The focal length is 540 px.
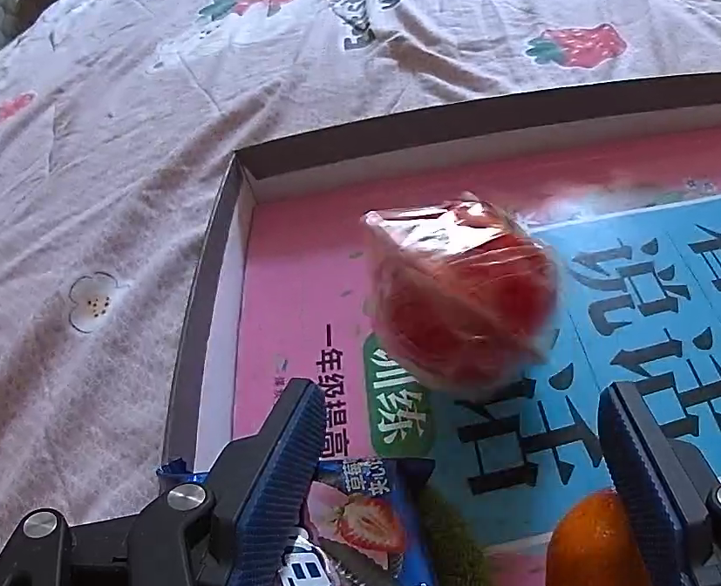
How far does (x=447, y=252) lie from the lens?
0.408ft

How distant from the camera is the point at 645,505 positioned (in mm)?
78

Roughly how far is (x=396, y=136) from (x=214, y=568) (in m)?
0.196

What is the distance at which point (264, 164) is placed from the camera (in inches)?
9.28

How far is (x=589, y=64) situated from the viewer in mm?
282

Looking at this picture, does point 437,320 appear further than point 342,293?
No

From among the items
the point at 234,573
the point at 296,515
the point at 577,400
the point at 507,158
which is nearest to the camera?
the point at 234,573

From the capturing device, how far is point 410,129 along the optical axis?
0.748 feet

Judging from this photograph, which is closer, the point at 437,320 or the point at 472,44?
the point at 437,320

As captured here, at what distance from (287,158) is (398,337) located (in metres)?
0.131

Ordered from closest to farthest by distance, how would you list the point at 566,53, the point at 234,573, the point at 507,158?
1. the point at 234,573
2. the point at 507,158
3. the point at 566,53

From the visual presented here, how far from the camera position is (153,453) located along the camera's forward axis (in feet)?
0.560

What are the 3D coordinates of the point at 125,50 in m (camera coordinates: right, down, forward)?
(-0.223, -0.210, 0.422)

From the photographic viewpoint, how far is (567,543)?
0.099 meters

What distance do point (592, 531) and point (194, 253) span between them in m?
0.193

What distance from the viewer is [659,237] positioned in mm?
181

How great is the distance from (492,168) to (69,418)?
0.205 meters

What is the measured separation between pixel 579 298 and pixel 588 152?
87 mm

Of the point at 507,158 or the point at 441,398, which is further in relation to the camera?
the point at 507,158

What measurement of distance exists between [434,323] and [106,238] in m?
0.191

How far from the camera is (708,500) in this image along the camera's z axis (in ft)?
0.221

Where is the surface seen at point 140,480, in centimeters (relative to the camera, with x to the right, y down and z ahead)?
(-7.6, 6.3, 16.5)

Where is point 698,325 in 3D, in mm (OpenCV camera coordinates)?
(110, 13, 153)
